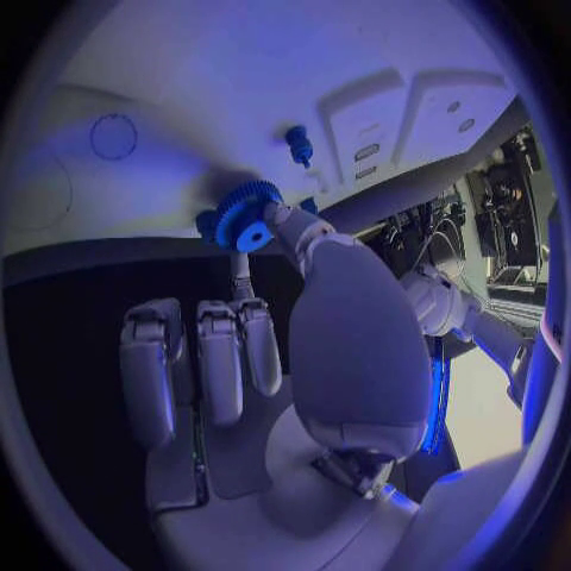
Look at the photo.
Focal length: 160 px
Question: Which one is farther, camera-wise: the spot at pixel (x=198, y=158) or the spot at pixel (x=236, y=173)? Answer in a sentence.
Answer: Comparing the spot at pixel (x=236, y=173) and the spot at pixel (x=198, y=158), the more distant object is the spot at pixel (x=236, y=173).

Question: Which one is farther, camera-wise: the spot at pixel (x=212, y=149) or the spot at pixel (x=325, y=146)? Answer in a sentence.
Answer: Comparing the spot at pixel (x=325, y=146) and the spot at pixel (x=212, y=149), the more distant object is the spot at pixel (x=325, y=146).

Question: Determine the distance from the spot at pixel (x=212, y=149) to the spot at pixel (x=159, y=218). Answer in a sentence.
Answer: The distance separating the spot at pixel (x=212, y=149) and the spot at pixel (x=159, y=218) is roughly 0.074 m.

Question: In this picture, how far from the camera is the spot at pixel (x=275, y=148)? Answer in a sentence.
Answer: Seen from the camera, the spot at pixel (x=275, y=148) lies at a depth of 0.098 m.

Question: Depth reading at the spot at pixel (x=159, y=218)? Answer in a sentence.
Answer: Measured from the camera, the spot at pixel (x=159, y=218) is 0.112 m away.

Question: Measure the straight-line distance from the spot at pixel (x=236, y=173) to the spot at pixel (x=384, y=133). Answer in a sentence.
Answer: The actual distance between the spot at pixel (x=236, y=173) and the spot at pixel (x=384, y=133) is close to 0.125 m.

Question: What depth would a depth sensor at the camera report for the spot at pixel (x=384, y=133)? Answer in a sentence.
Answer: The spot at pixel (x=384, y=133) is at a depth of 0.094 m.

